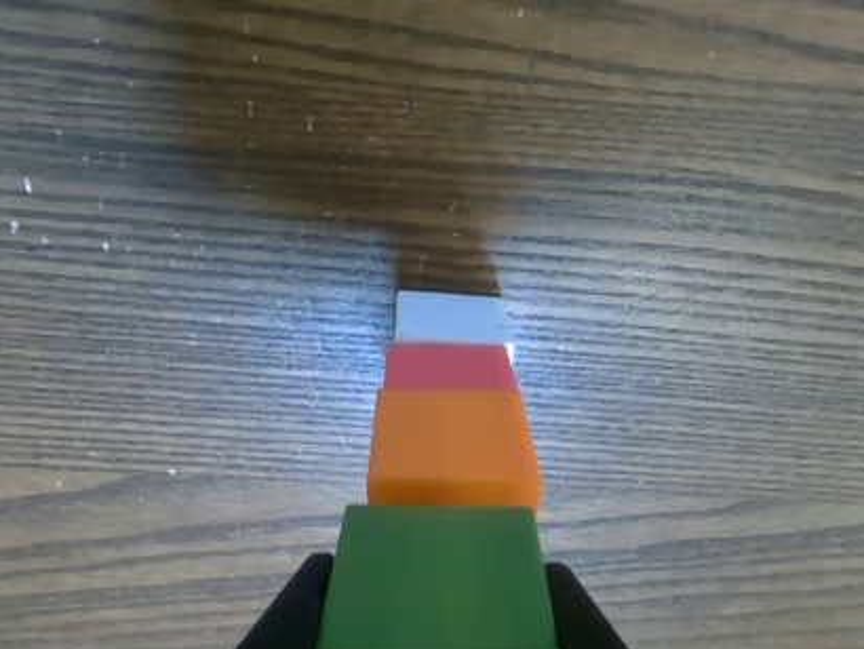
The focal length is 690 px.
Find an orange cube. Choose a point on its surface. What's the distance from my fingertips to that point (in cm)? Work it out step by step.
Where the fingertips would meet: pixel (440, 591), depth ≈ 9.8 cm
Orange cube: pixel (452, 443), depth ≈ 11.1 cm
Forward = object depth - fingertip depth = 11.1 - 9.8 = 1.3 cm
Right of the fingertips ≈ 0.2 cm
Down from the fingertips ≈ -2.0 cm
Straight-line distance = sqrt(forward^2 + right^2 + down^2) = sqrt(1.3^2 + 0.2^2 + (-2.0)^2) = 2.4 cm
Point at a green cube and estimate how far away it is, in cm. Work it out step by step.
Pixel: (439, 643)
Edge pixels: (321, 632), (553, 632)
Apparent span = 553 - 321 = 232 px
True span ≈ 2.6 cm
Distance from the camera = focal length * true span / apparent span = 690 * 2.6 / 232 = 7.7 cm
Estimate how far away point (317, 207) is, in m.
0.157
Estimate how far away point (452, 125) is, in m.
0.149
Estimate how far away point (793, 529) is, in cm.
20.9
